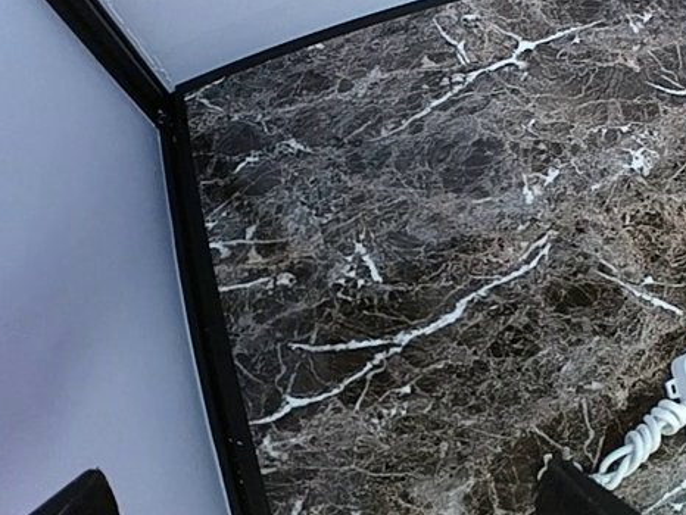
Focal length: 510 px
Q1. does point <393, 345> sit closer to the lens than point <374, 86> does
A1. Yes.

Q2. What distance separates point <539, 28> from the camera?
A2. 18.2 inches.

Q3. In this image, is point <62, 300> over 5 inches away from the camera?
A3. Yes.

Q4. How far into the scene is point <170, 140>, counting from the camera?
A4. 21.6 inches.

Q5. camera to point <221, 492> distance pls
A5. 16.6 inches.

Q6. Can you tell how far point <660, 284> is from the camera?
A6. 14.4 inches.

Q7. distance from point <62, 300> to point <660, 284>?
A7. 17.9 inches.

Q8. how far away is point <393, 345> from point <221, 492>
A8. 8.3 inches.

